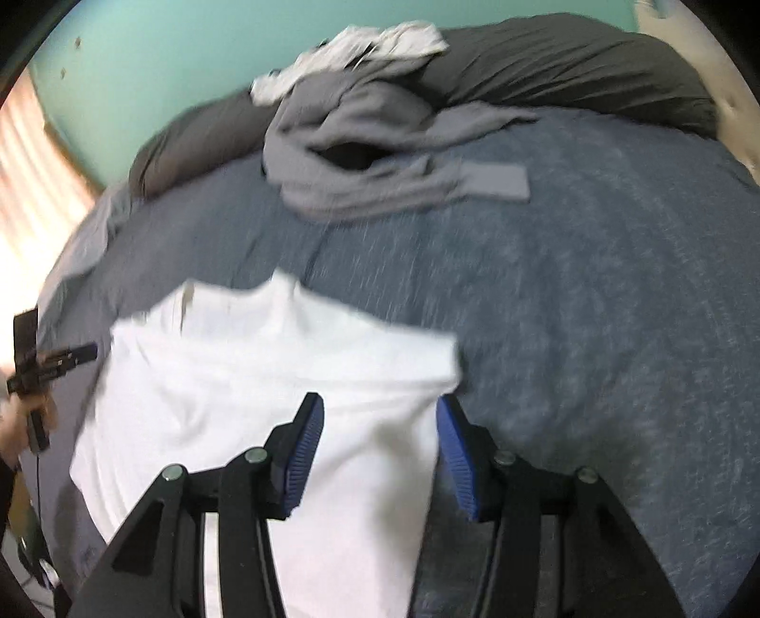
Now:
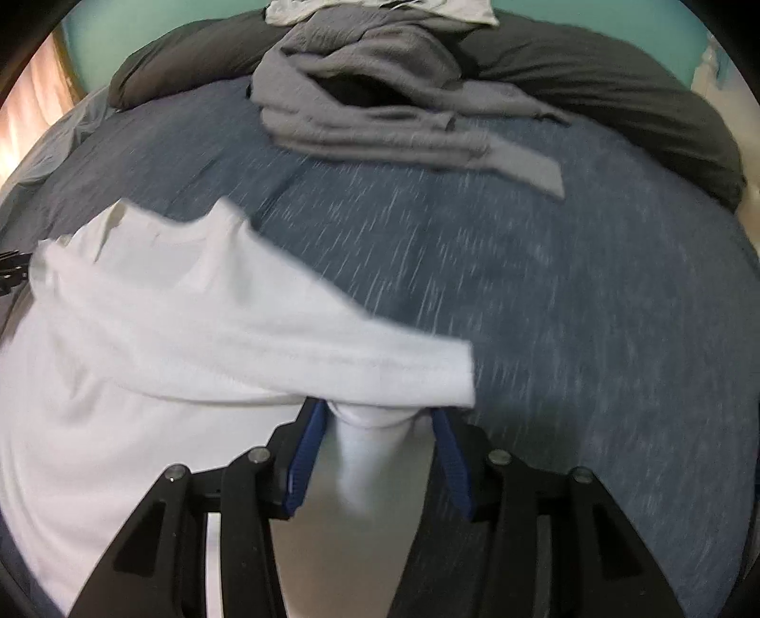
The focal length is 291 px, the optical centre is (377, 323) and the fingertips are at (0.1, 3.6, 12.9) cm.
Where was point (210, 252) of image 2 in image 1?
[277, 311]
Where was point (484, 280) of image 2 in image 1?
[467, 285]
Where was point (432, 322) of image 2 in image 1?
[431, 323]
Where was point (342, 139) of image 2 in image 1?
[349, 204]
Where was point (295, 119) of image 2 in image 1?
[310, 195]
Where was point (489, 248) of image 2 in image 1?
[467, 262]
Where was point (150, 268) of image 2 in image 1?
[233, 328]
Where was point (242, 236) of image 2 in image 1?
[298, 295]
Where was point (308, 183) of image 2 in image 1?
[333, 245]
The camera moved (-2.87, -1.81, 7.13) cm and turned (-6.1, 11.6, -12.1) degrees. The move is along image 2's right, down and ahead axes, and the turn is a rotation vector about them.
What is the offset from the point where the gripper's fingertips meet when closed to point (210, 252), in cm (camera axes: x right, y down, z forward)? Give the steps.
Match in image 1: (277, 311)
Lens distortion: too large to triangulate
Depth ≈ 15.0 cm
Right of the camera ≈ -10.0 cm
Down from the camera ≈ -4.3 cm
Offset = (right, down, depth) - fingertips = (-10.0, -4.3, 15.0) - (0.1, 3.6, 12.9) = (-10.1, -7.9, 2.1) cm
Between the fingers? no
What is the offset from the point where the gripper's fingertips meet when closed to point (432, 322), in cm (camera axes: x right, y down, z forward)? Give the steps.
Match in image 1: (431, 323)
Lens distortion: small
Without the rotation = (431, 323) rotated by (6.1, -11.6, 12.1) degrees = (374, 297)
Parallax in x = 374 - 432 = -58 px
Pixels from centre = 374 - 377 = -3 px
Depth = (focal length · move right - pixels from centre · move ahead) / parallax = (291 · (-2.87) - (-3) · 7.13) / (-58) = (-835.17 - (-21.39)) / (-58) = -813.78 / (-58) = 14.0 cm
Right of the camera = (x - centre x) · depth / focal length = (432 - 377) · 14.0 / 291 = 2.6 cm
Down from the camera = (y - centre y) · depth / focal length = (322 - 323) · 14.0 / 291 = 0.0 cm
Offset = (right, down, depth) - fingertips = (2.6, 0.0, 14.0) - (0.1, 3.6, 12.9) = (2.5, -3.6, 1.1) cm
Between the fingers? no
